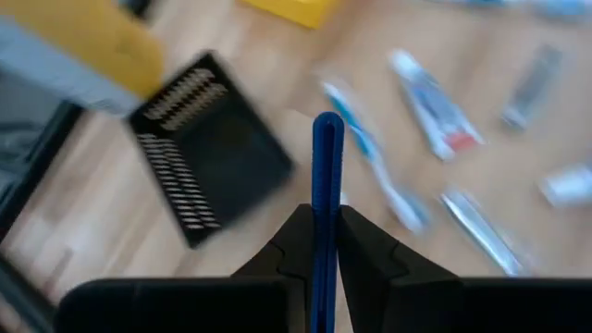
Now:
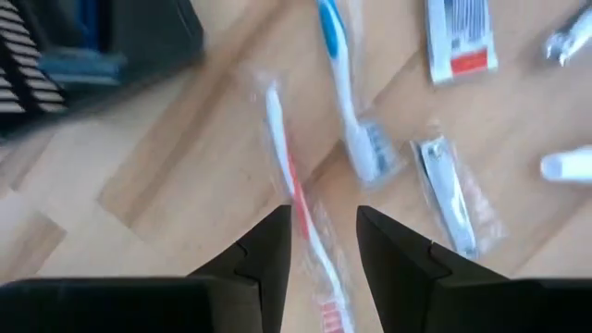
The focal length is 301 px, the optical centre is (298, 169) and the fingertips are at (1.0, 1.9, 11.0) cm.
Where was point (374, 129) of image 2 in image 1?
[409, 196]
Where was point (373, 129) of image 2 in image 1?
[409, 197]
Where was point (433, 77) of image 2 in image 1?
[441, 156]
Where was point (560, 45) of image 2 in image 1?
[512, 116]
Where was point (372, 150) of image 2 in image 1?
[412, 211]
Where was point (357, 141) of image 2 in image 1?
[401, 207]
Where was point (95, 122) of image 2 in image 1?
[231, 231]
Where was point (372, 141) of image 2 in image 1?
[410, 206]
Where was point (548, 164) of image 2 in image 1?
[546, 192]
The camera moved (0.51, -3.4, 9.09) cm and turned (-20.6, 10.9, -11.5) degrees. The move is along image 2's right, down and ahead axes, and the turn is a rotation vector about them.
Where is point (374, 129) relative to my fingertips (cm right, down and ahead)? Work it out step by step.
Same point in image 1: (409, 196)
Lens distortion: small
Without the rotation = (409, 196) rotated by (20.6, -10.9, 11.5) degrees = (352, 103)
Disparity in y = 103 − 129 = -26 px
Pixels from centre = 103 − 169 = -66 px
Depth = (focal length × move down − pixels from centre × move ahead) ÷ disparity = (301 × (-3.4) − (-66) × 9.09) ÷ (-26) = (-1023.4 − (-599.94)) ÷ (-26) = -423.46 ÷ (-26) = 16.3 cm
Right of the camera = (x − centre x) × depth ÷ focal length = (374 − 298) × 16.3 ÷ 301 = 4.1 cm
Down from the camera = (y − centre y) × depth ÷ focal length = (129 − 169) × 16.3 ÷ 301 = -2.2 cm
Offset = (right, down, depth) − fingertips = (4.1, -2.2, 16.3) − (1.0, 1.9, 11.0) = (3.1, -4.1, 5.3) cm
Would the fingertips close on that exact spot? no
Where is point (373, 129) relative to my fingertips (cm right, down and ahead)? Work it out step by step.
Same point in image 1: (409, 197)
Lens distortion: small
Without the rotation = (409, 197) rotated by (20.6, -10.9, 11.5) degrees = (352, 104)
Disparity in y = 104 − 129 = -25 px
Pixels from centre = 104 − 169 = -65 px
Depth = (focal length × move down − pixels from centre × move ahead) ÷ disparity = (301 × (-3.4) − (-65) × 9.09) ÷ (-25) = (-1023.4 − (-590.85)) ÷ (-25) = -432.55 ÷ (-25) = 17.3 cm
Right of the camera = (x − centre x) × depth ÷ focal length = (373 − 298) × 17.3 ÷ 301 = 4.3 cm
Down from the camera = (y − centre y) × depth ÷ focal length = (129 − 169) × 17.3 ÷ 301 = -2.3 cm
Offset = (right, down, depth) − fingertips = (4.3, -2.3, 17.3) − (1.0, 1.9, 11.0) = (3.3, -4.2, 6.3) cm
Would the fingertips close on that exact spot? no
